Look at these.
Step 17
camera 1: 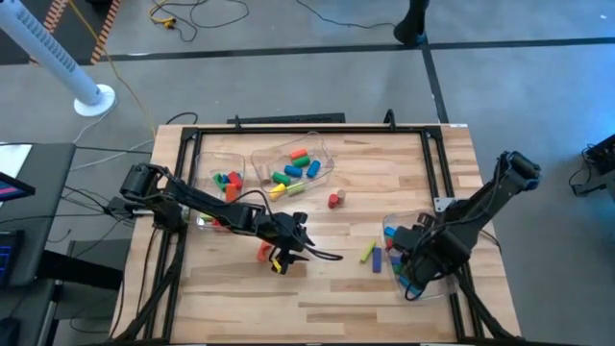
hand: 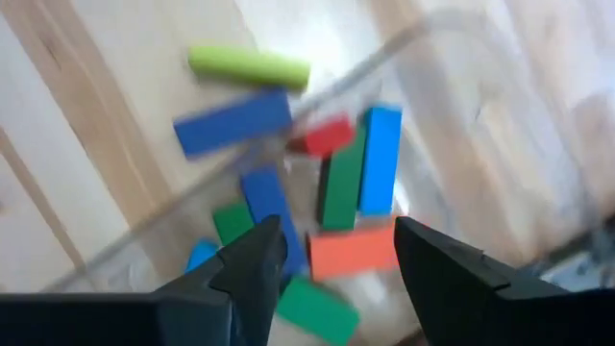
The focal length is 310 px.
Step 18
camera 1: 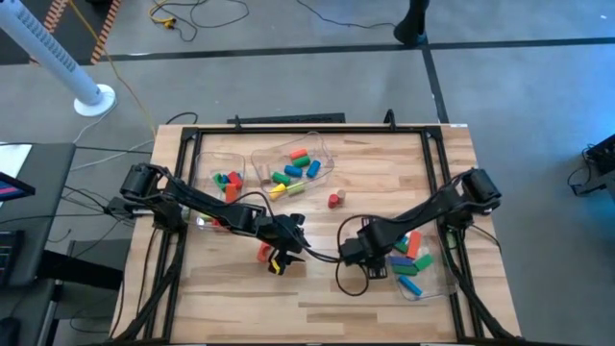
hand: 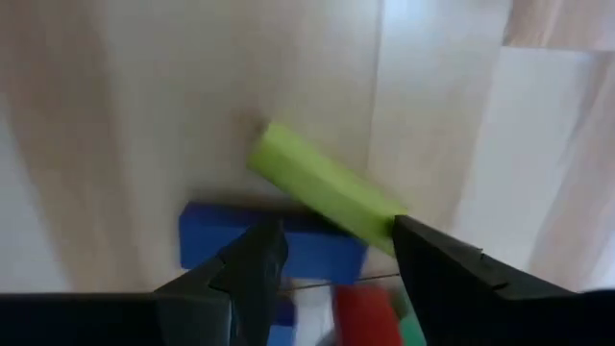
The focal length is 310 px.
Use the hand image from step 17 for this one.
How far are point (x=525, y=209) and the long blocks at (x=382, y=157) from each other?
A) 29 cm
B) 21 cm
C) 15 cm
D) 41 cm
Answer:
C
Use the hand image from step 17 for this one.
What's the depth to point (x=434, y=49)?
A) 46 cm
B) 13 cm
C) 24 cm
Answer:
C
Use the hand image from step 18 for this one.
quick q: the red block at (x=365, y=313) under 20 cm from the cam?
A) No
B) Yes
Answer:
B
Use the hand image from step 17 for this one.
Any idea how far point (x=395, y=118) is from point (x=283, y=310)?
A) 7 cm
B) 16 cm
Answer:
B
